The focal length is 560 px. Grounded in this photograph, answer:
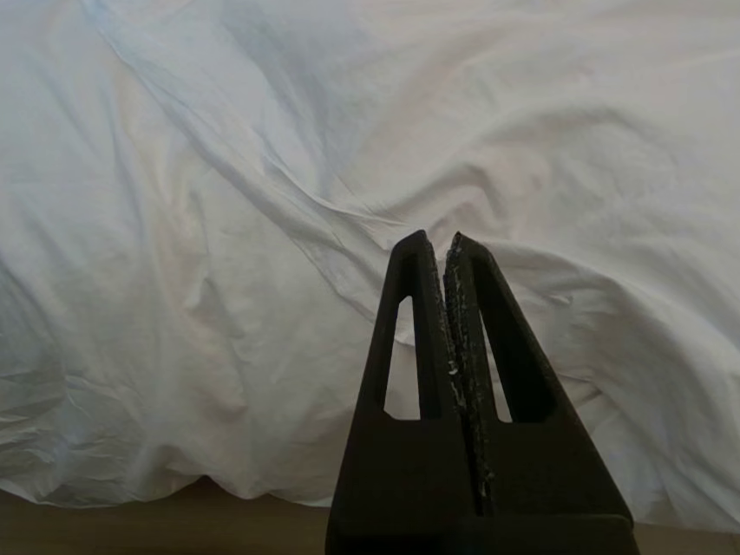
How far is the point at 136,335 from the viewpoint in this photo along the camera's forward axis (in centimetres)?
43.4

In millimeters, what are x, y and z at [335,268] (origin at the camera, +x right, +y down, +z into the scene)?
(-24, -6, 392)

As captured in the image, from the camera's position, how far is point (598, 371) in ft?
1.29

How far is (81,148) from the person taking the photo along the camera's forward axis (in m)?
0.45

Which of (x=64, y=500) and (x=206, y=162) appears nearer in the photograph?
(x=206, y=162)

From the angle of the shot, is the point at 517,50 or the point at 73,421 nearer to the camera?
the point at 517,50

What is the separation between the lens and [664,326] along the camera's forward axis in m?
0.32

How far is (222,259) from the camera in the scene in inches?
16.44

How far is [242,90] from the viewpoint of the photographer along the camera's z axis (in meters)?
0.45

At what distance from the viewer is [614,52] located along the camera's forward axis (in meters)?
0.36

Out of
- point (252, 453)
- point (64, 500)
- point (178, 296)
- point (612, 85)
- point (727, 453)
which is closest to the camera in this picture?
point (727, 453)

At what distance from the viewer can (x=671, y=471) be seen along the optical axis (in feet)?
1.19

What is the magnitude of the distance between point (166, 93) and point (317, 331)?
234mm

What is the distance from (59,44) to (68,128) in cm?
10.7

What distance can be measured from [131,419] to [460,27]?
397mm

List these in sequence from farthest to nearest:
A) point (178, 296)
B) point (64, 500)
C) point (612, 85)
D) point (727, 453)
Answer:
point (64, 500) → point (178, 296) → point (612, 85) → point (727, 453)

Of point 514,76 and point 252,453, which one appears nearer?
point 514,76

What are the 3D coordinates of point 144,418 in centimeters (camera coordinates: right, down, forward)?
(-18.1, 11.3, 46.0)

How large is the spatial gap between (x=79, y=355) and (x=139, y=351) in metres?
0.05

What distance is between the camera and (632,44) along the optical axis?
0.36 metres

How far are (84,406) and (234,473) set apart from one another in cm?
13.4

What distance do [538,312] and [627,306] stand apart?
61 mm

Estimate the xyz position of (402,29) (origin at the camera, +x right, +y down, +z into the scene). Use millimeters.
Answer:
(23, -178, 399)
